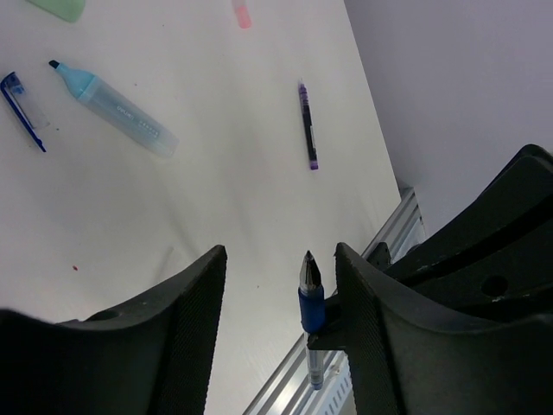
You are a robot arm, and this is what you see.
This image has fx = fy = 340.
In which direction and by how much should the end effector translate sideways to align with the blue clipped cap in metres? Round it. left 0.17 m
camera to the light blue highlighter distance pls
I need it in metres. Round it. about 0.25 m
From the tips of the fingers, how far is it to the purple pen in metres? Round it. about 0.33 m
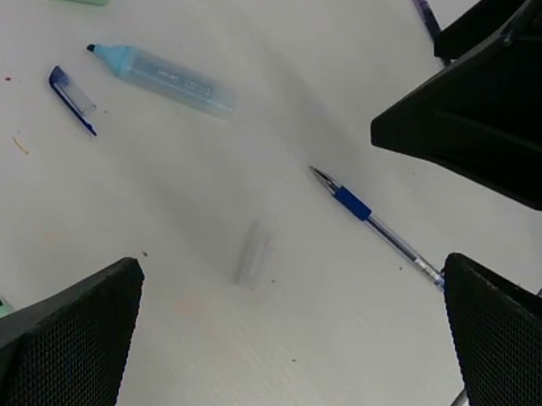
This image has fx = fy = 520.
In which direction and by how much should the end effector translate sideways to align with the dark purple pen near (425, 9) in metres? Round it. right 0.12 m
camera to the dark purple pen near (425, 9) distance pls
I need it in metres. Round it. about 0.47 m
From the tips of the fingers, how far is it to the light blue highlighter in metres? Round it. about 0.23 m
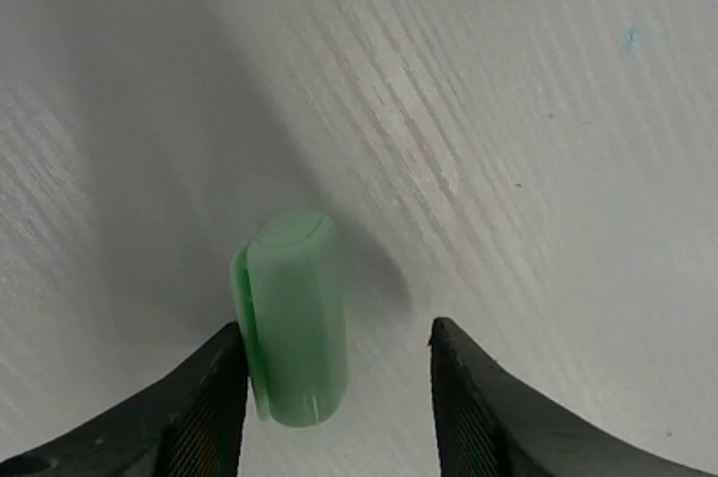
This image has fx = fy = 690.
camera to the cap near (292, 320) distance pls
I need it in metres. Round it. about 0.14 m
